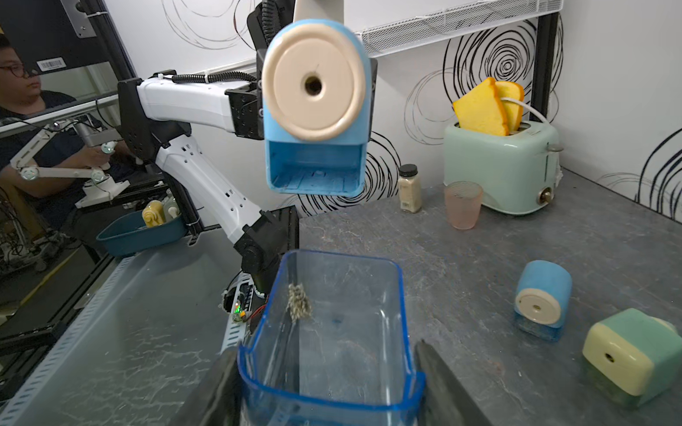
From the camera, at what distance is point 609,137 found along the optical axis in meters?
0.669

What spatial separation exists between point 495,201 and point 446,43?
38.9 centimetres

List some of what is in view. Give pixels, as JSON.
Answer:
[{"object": "clear tray", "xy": [326, 340]}]

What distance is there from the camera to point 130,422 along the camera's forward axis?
16.83 inches

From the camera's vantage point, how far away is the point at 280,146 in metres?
0.169

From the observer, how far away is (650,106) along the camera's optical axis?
0.575 meters

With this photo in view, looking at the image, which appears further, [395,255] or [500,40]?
[500,40]

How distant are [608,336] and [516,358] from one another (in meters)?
0.110

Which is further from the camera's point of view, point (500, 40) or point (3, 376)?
point (500, 40)

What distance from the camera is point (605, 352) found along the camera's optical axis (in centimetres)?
33.9

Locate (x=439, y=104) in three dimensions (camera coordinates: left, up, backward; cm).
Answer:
(-26.7, 27.9, -79.5)

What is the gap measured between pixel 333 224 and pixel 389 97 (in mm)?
348

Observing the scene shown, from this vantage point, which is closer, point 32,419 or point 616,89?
point 32,419

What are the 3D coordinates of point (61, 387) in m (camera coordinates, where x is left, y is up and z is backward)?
(0.484, -0.280, -0.496)

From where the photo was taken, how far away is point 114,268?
30.78 inches

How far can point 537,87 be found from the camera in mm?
788

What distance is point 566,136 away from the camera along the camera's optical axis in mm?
775

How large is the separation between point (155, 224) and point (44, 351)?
0.341 metres
